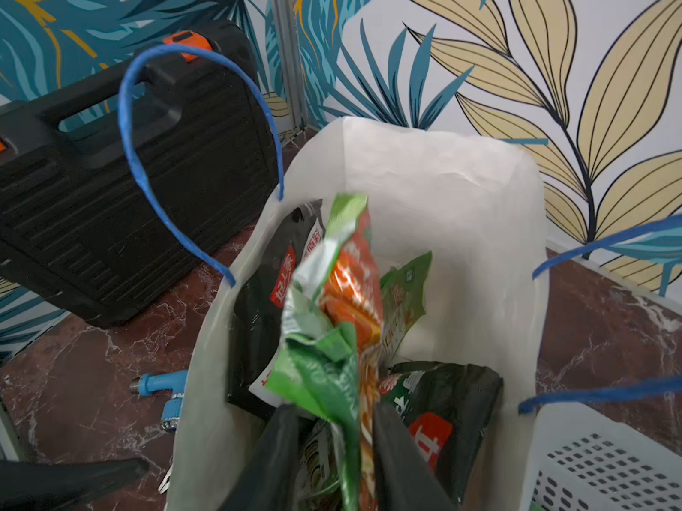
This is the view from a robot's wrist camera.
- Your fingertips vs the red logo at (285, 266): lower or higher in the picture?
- lower
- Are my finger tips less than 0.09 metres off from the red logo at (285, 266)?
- no
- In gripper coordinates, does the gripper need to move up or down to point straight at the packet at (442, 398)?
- down
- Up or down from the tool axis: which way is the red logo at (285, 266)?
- down
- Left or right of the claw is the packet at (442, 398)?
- right
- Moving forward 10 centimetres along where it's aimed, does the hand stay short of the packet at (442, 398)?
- no
